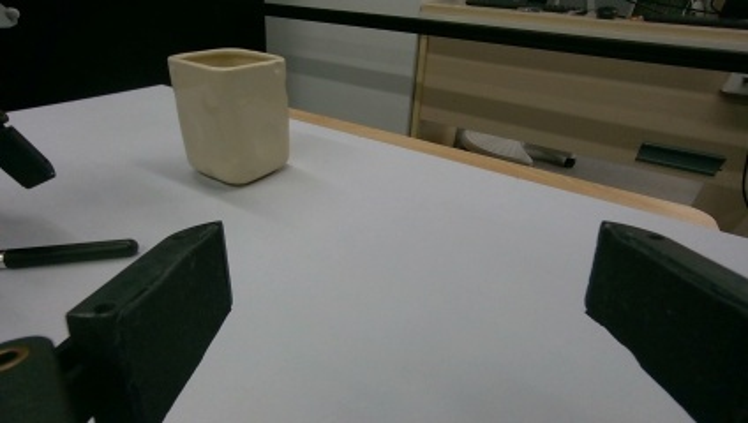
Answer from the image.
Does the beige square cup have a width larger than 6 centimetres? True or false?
true
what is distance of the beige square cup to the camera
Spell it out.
thirty centimetres
